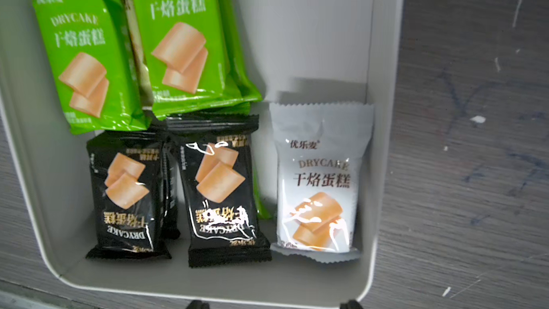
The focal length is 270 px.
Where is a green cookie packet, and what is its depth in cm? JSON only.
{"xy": [77, 5], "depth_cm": 13.4}
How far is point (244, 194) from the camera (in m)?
0.152
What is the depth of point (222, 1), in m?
0.139
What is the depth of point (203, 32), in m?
0.137
